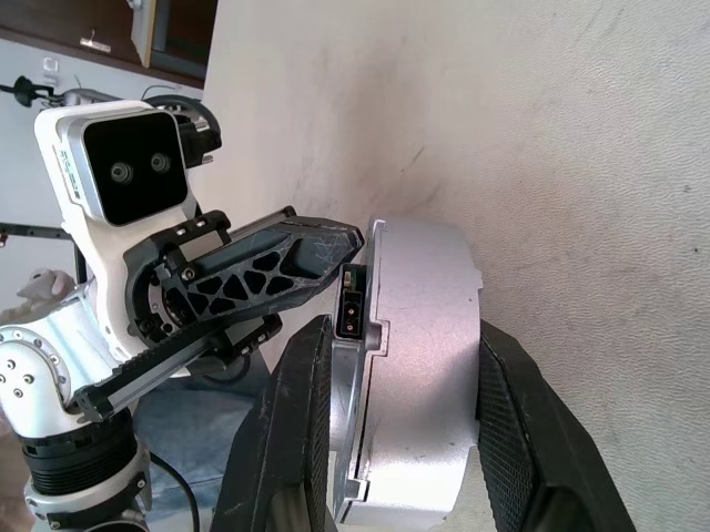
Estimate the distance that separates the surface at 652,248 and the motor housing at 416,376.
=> 7.2 centimetres
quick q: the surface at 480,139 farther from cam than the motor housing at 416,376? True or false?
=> True
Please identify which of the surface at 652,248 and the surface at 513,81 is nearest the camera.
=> The surface at 652,248
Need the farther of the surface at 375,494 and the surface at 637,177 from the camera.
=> The surface at 637,177
